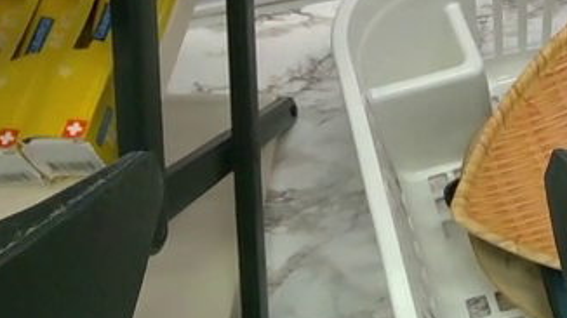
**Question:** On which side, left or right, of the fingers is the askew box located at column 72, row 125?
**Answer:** left

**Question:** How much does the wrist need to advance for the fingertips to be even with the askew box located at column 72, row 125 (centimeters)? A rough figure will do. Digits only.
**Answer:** 11

